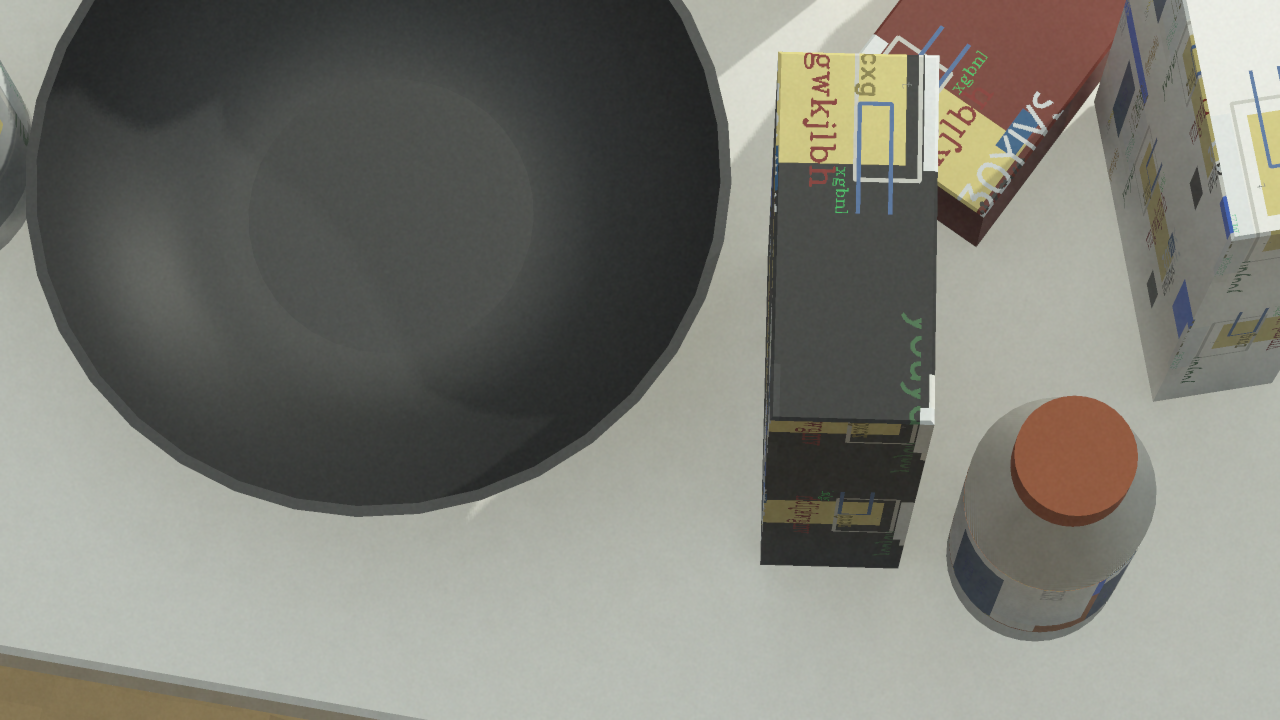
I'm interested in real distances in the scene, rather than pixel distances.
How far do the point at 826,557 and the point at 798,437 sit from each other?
145mm

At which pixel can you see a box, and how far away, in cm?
(849, 306), 86.0 cm

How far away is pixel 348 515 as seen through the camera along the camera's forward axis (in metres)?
0.98

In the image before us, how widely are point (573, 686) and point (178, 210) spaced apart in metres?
0.17

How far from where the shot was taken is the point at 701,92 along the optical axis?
101.3 cm

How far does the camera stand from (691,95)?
1018 mm

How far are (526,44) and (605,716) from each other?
0.630 feet

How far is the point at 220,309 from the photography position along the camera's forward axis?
3.404 feet

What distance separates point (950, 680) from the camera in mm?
1015

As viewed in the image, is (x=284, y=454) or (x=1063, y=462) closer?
(x=1063, y=462)

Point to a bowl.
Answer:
(376, 232)

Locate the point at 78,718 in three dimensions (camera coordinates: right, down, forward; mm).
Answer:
(-254, 162, 1680)

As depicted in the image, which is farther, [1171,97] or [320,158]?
[320,158]

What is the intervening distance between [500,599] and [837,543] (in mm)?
98

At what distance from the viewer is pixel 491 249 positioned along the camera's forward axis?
1.04 metres

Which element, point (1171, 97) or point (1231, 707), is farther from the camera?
point (1231, 707)

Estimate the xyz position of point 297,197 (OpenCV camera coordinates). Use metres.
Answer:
(-0.097, -0.046, 1.048)

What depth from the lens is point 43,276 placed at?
999 millimetres

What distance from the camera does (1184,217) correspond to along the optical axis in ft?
3.06
